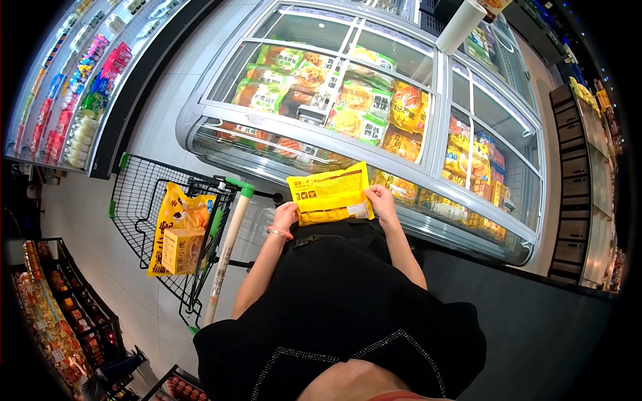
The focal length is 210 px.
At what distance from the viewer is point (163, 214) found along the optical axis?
52.8 centimetres

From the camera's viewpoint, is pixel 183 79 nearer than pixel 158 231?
No

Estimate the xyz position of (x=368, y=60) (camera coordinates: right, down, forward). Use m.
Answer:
(0.231, -0.635, 0.756)

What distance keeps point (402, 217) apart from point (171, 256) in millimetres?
820

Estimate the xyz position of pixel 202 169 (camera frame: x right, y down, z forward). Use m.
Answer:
(-0.861, -0.228, 1.356)

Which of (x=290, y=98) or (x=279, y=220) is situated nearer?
(x=279, y=220)

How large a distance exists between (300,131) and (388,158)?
259mm

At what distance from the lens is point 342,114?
786 mm

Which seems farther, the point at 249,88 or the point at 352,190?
the point at 249,88

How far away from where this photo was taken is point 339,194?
1.720 feet

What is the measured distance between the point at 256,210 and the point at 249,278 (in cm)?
102.4

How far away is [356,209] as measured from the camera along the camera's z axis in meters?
0.535

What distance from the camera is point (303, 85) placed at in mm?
792

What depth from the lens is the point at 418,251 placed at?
1.018 metres

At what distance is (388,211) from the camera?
1.500 ft

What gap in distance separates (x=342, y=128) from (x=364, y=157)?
27.3 centimetres

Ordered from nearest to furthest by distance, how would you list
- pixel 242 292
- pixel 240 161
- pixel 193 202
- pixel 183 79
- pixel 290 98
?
pixel 242 292, pixel 193 202, pixel 240 161, pixel 290 98, pixel 183 79

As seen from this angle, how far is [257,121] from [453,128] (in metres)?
1.034

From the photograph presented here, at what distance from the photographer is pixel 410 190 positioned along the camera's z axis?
0.994 m

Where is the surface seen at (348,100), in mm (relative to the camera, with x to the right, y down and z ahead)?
(133, -435, 817)

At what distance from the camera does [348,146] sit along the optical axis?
0.551 m

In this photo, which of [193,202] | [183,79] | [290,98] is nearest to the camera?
[193,202]

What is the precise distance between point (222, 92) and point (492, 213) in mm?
1195
